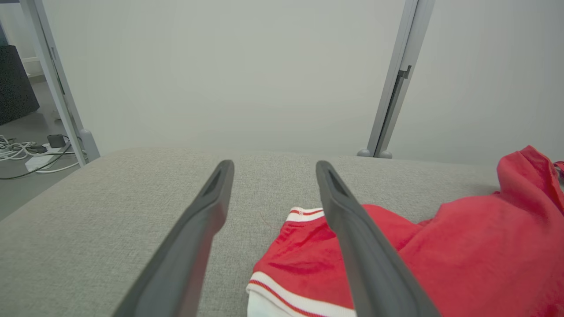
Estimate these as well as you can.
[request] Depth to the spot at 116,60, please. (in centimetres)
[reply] Looks like 64.0 centimetres.
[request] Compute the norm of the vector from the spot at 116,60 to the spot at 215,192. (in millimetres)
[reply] I'd say 793 millimetres.
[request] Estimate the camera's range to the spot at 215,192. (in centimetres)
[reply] Approximately 8.1 centimetres.
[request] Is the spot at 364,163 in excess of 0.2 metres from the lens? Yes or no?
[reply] yes
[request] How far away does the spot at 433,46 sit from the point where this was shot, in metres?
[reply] Somewhere near 0.559 metres.
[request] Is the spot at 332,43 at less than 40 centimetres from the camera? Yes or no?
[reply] no
